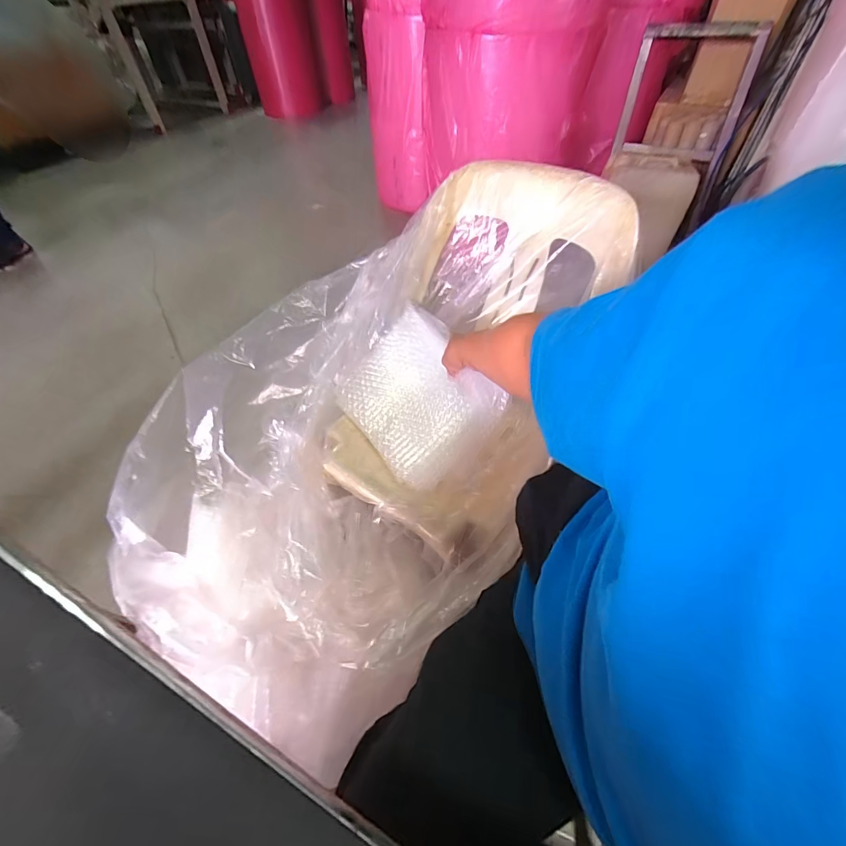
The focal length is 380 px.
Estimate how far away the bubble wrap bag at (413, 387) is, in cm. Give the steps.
Endpoints: (373, 346), (474, 456)
Physical span: about 26.4 cm
Span in the image = sqrt((474 - 373)^2 + (456 - 346)^2) = 149 px
Distance = focal length * physical span / span in the image = 380 * 26.4 / 149 = 67.3 cm
